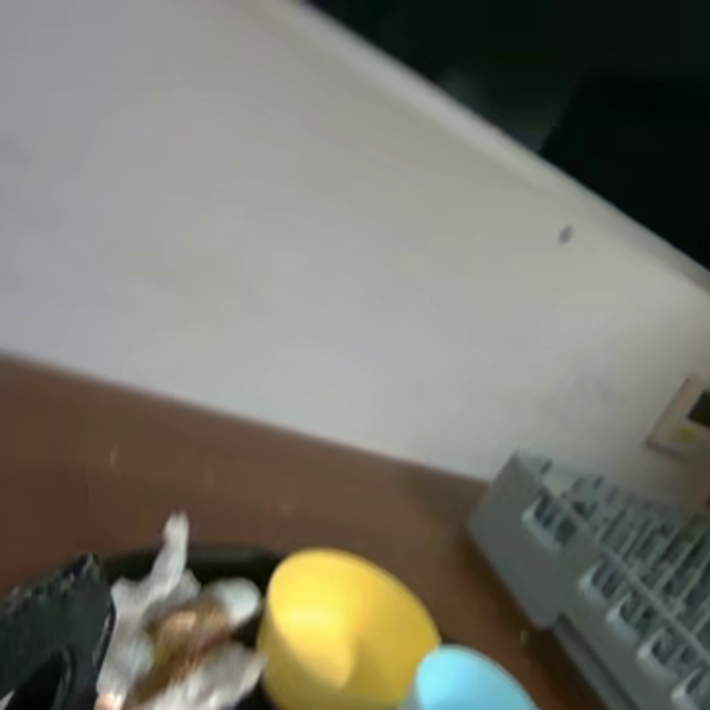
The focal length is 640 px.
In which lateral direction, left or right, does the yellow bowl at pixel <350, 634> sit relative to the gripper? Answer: left
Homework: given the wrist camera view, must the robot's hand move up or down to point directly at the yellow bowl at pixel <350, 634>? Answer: down
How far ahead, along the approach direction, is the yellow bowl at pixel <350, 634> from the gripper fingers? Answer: approximately 240 millimetres
